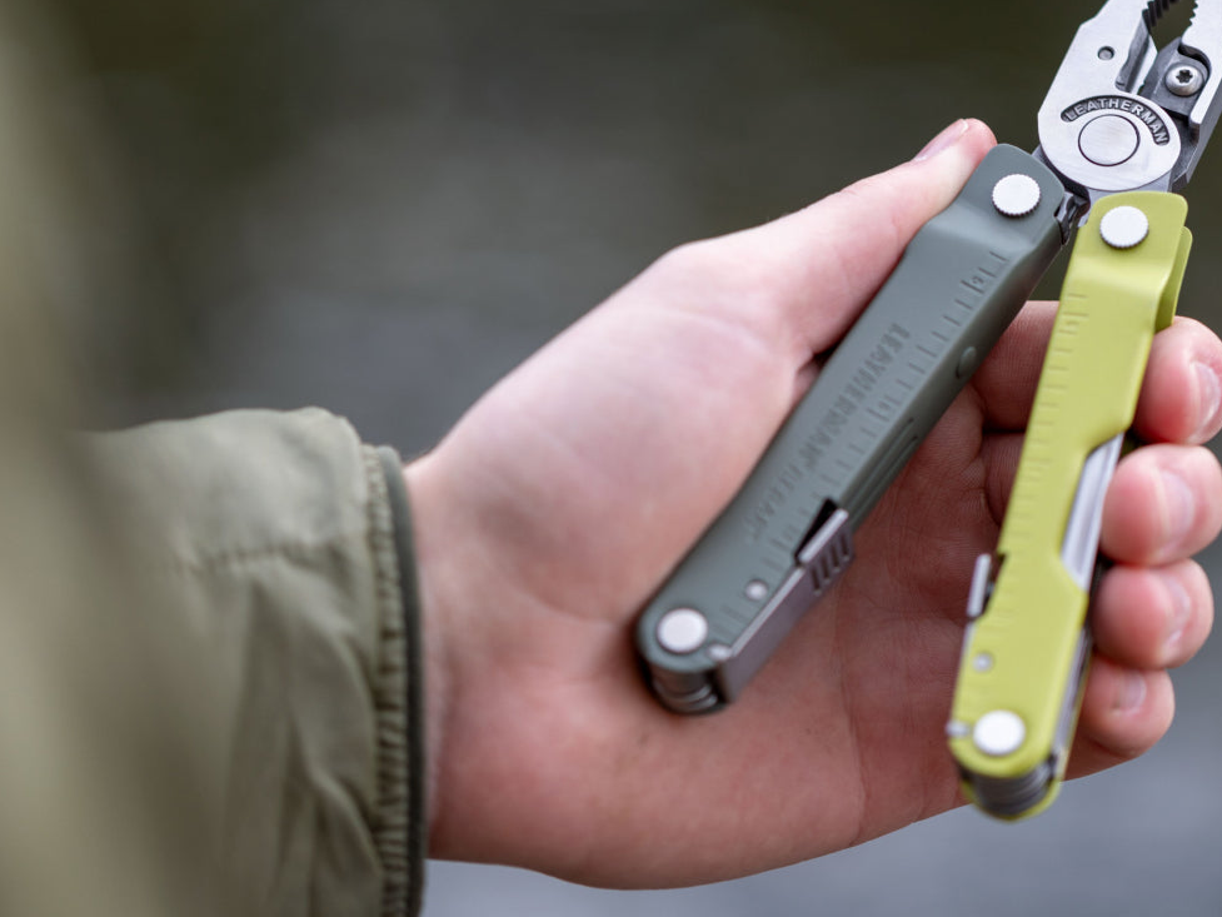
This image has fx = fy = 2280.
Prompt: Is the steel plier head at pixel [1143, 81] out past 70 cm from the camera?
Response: nope

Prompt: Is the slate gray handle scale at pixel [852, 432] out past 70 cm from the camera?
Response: nope

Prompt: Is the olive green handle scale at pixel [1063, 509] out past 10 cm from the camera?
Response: yep

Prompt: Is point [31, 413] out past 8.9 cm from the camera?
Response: yep

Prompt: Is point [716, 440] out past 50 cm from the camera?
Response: nope

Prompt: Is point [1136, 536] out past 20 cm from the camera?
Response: yep

